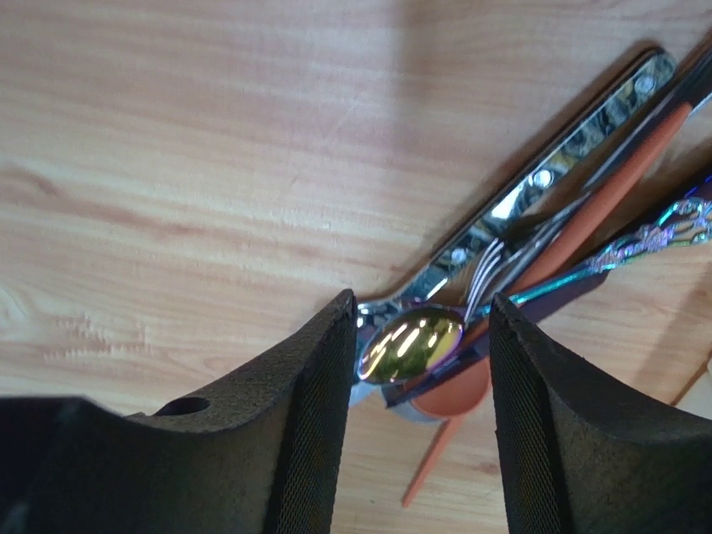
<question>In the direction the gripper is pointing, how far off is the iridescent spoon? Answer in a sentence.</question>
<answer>The approach-axis offset between the TCP and the iridescent spoon is 3.8 centimetres.</answer>
